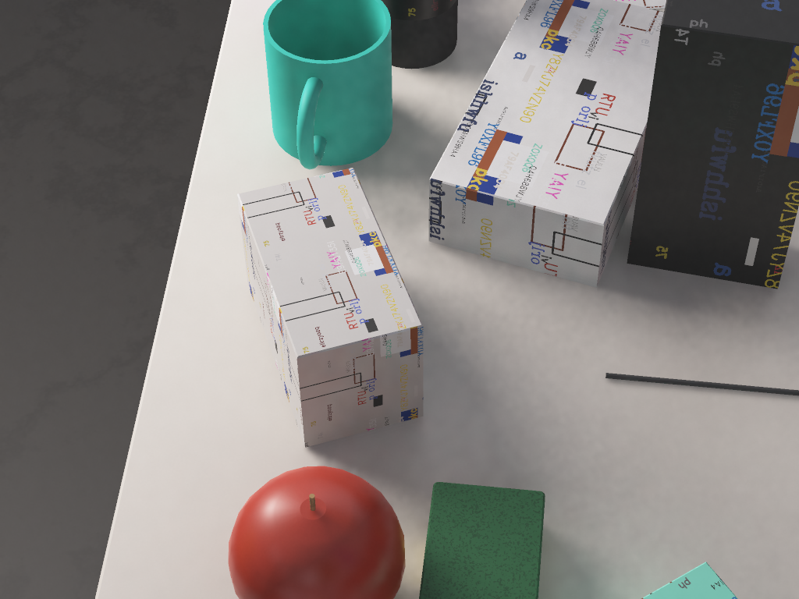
Q1. Please report the distance between the lens and the mug seen at (329,90).
A1. about 94.3cm

Q2. Which of point (52,242) or the box seen at (552,140) is the shorter distance from the camera?
A2. the box seen at (552,140)

Q3. Find the depth of point (580,161).
A3. about 91.4cm

Q4. farther from camera: point (45,115) or point (445,7)?
A4. point (45,115)

Q5. How far back from the lens is point (701,254)?
A5. about 91.1cm

Q6. Is point (765,328) in excess of 200cm from the lens? True or false?
A6. false

